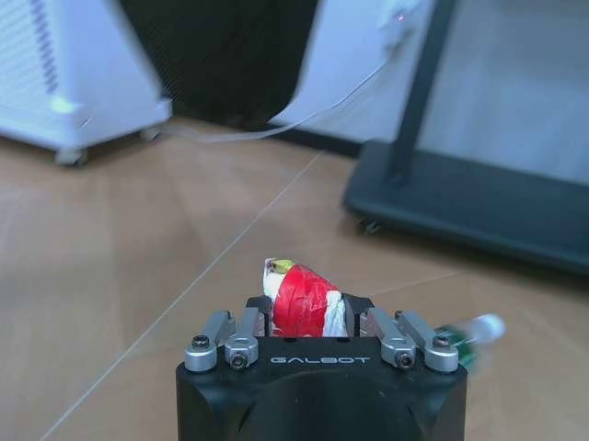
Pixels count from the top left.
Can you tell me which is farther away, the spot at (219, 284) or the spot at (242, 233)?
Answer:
the spot at (242, 233)
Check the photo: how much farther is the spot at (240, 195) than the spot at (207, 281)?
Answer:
~254 millimetres
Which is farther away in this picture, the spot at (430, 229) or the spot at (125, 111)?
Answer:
the spot at (125, 111)
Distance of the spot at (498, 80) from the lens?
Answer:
~861 millimetres
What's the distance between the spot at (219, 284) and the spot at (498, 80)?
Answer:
~819 millimetres
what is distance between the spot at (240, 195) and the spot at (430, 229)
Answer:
~384 millimetres
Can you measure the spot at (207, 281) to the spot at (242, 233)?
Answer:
~142 millimetres
